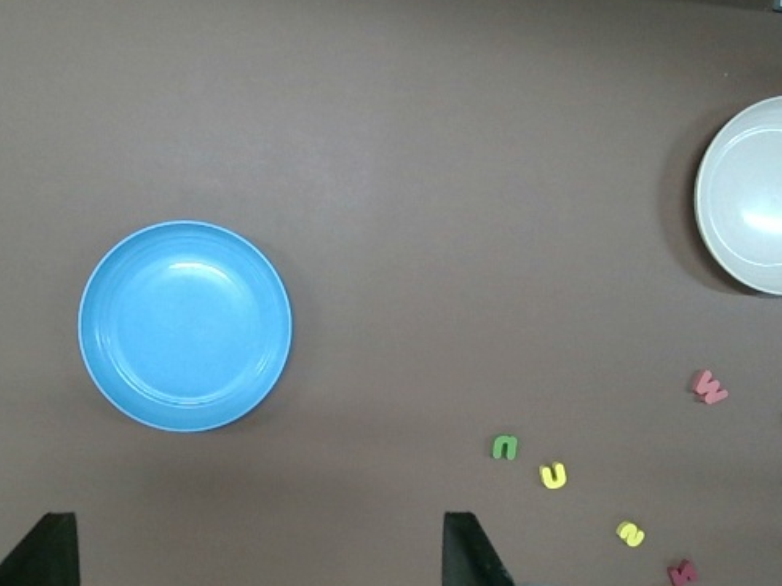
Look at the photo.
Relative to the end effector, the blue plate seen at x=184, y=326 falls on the left.
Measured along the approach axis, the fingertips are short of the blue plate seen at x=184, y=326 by 43.2cm.
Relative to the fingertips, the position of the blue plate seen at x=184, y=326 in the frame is higher.
